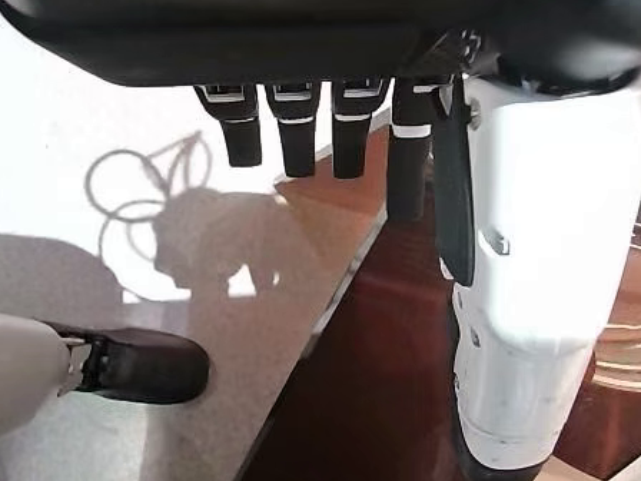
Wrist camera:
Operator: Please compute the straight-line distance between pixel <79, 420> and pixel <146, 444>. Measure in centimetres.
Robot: It comes to 6.8 centimetres.
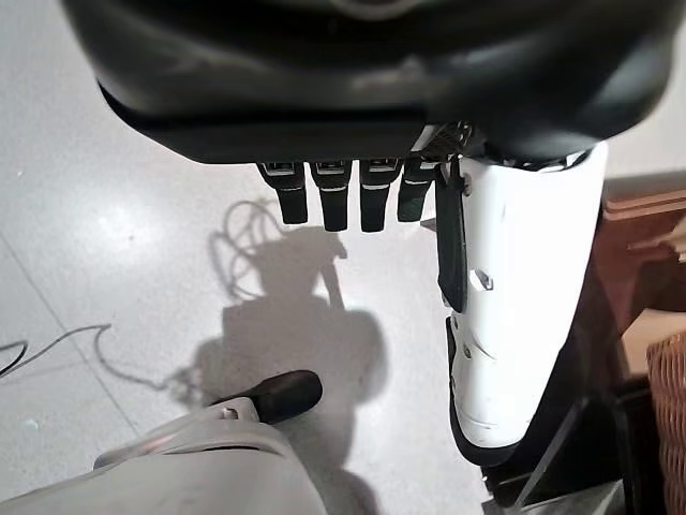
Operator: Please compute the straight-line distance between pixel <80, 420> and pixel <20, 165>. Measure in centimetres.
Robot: It comes to 44.3 centimetres.
